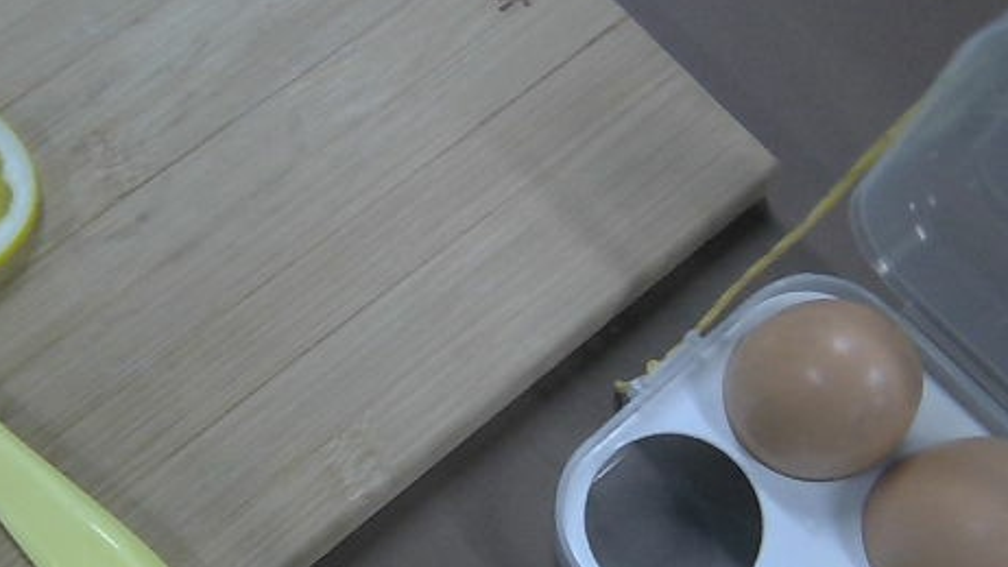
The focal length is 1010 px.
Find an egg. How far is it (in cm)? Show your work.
Location: (823, 380)
Opposite edges: (723, 389), (921, 389)
Apparent size = 921 - 723 = 198 px
Real size ≈ 4.4 cm
Depth = focal length * real size / apparent size = 1010 * 4.4 / 198 = 22.4 cm
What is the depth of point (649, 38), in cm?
29.8
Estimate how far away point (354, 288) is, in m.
0.275
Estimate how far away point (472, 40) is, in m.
0.297
